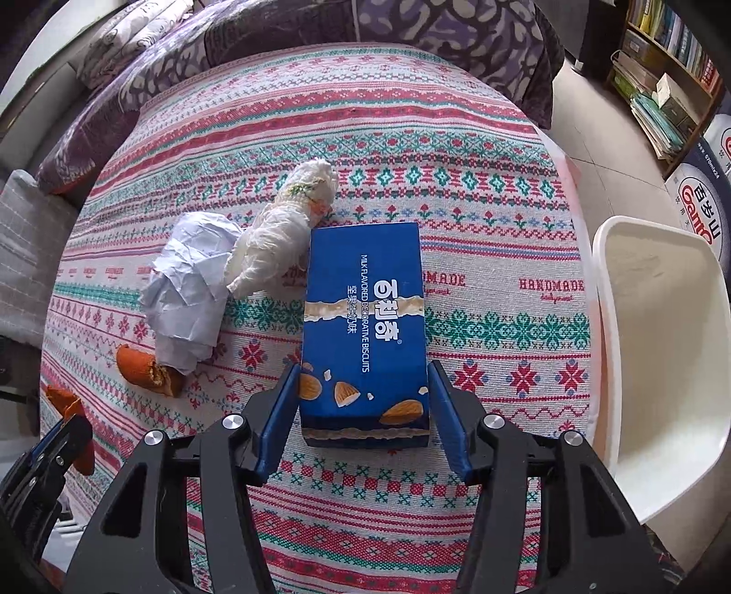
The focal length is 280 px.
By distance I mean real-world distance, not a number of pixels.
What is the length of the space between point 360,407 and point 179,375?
0.392 feet

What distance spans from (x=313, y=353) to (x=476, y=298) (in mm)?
84

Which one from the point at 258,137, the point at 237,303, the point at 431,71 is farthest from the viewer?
the point at 431,71

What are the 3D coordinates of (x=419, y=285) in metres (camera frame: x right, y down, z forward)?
(0.024, -0.006, 0.123)

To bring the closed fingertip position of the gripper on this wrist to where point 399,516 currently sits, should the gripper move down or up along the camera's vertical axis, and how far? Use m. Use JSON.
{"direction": "down", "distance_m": 0.071}

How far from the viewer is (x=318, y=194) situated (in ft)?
0.470

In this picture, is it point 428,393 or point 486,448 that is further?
point 428,393

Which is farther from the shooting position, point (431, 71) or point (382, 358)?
point (431, 71)

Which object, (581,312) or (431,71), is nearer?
(581,312)

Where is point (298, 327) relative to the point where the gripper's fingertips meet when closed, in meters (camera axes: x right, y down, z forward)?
(-0.037, -0.021, 0.018)

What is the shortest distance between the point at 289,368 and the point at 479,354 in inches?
3.48

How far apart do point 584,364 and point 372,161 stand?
177 mm

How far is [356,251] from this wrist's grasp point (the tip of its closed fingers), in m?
0.059

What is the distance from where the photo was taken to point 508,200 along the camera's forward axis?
148 millimetres

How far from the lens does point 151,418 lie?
14.3 cm

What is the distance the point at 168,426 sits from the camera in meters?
0.140

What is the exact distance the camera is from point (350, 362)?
0.116 meters

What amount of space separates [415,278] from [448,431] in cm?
6.7

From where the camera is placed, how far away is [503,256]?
14.0 cm

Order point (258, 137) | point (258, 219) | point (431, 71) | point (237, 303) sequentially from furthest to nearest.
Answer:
1. point (431, 71)
2. point (258, 137)
3. point (237, 303)
4. point (258, 219)

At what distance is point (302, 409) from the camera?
111 mm

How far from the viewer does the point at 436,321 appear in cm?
13.5

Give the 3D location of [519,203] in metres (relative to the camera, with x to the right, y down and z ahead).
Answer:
(0.093, -0.058, 0.146)

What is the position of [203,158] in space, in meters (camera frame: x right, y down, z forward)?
(-0.150, -0.130, 0.206)

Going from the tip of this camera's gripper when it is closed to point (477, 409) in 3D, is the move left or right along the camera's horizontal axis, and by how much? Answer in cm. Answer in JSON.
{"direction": "right", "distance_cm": 3.7}

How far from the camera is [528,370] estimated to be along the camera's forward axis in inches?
4.75

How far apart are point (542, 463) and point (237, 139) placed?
0.292 metres
